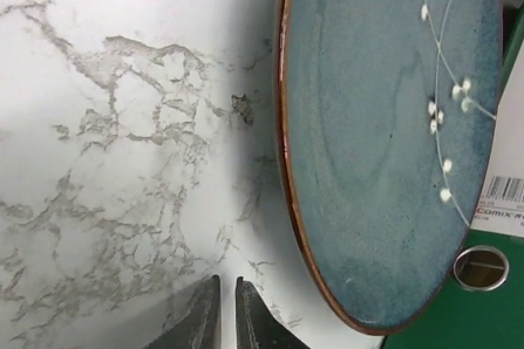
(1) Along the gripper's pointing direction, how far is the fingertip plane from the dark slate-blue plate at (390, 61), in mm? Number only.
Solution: 112
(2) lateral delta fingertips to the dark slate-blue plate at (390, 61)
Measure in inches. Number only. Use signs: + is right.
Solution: 2.9
